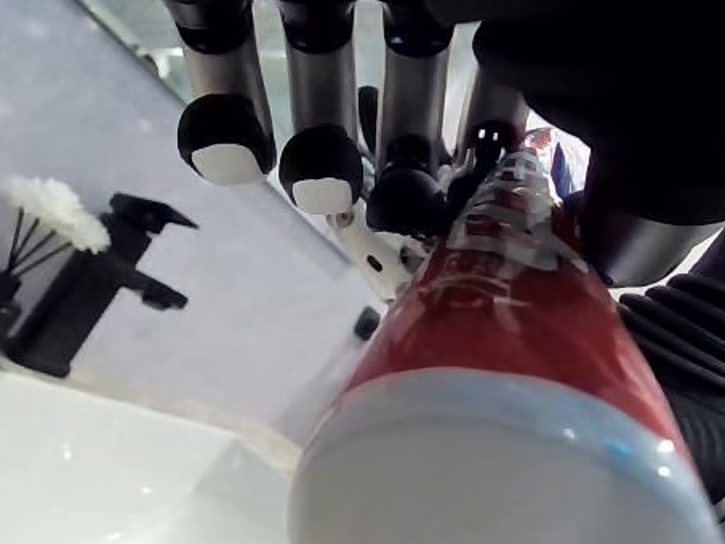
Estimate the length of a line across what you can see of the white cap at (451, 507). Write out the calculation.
True span ~ 4.2 cm
Endpoints: (292, 507), (709, 507)
Span in pixels = 709 - 292 = 417 px
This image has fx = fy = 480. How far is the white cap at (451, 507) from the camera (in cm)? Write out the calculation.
Distance = focal length * true span / span in pixels = 480 * 4.2 / 417 = 4.8 cm
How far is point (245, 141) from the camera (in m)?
0.128
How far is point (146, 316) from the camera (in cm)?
63.7
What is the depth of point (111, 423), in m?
0.521
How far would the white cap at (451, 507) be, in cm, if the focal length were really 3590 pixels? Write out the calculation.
Distance = focal length * true span / span in pixels = 3590 * 4.2 / 417 = 36.2 cm
